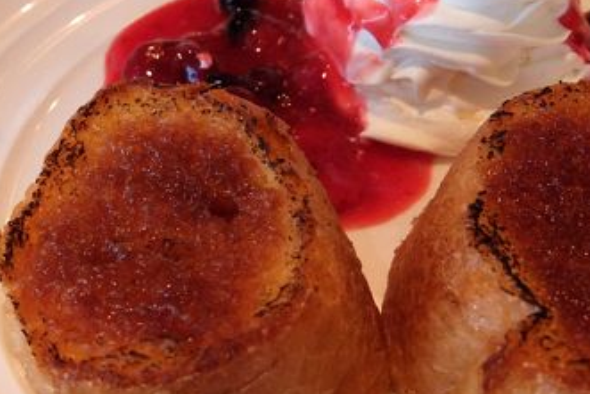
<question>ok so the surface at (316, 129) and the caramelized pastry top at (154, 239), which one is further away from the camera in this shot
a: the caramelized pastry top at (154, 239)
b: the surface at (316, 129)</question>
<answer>b</answer>
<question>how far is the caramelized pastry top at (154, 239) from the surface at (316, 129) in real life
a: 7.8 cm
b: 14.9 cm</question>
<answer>a</answer>
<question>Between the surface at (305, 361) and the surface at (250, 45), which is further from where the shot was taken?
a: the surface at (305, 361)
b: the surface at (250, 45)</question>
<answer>b</answer>
